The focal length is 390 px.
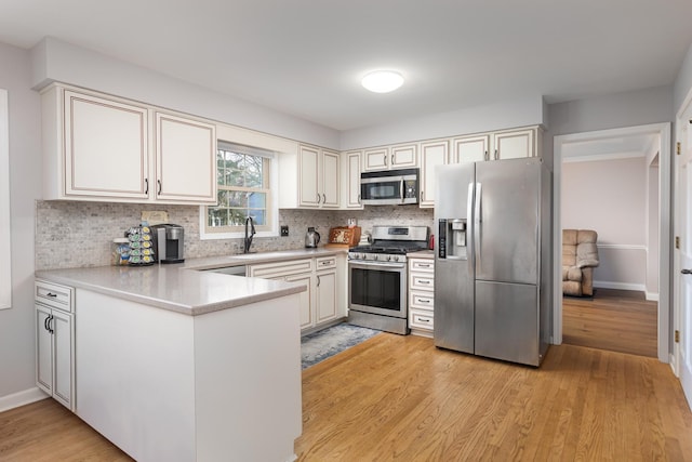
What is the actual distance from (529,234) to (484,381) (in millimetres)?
1204

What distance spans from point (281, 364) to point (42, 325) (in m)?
1.80

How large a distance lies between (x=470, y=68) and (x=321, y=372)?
8.47 feet

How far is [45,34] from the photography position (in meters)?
2.35

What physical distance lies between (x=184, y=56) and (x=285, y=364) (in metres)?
2.17

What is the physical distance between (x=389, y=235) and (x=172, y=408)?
3407 mm

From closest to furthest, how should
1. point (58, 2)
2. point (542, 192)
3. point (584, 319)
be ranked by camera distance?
1. point (58, 2)
2. point (542, 192)
3. point (584, 319)

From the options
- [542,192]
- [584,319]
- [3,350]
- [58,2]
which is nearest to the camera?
[58,2]

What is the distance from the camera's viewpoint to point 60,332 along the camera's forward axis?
7.70ft

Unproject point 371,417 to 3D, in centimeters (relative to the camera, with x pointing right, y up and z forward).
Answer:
(16, -114, 236)

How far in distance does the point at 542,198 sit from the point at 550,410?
159 centimetres

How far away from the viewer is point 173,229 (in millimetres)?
3070

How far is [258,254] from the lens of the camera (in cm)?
381

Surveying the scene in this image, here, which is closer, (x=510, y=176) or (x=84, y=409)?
(x=84, y=409)

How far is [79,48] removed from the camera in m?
2.51

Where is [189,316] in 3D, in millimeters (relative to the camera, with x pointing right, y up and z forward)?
(-618, -338, 1525)

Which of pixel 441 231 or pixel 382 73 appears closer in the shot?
pixel 382 73

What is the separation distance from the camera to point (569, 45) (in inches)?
98.3

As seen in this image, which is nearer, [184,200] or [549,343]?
[184,200]

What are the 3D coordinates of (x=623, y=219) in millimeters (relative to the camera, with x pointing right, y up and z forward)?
(4618, 198, 6418)

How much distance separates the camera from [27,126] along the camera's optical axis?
255 centimetres

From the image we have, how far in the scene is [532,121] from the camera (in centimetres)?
348

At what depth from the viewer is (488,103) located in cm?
368
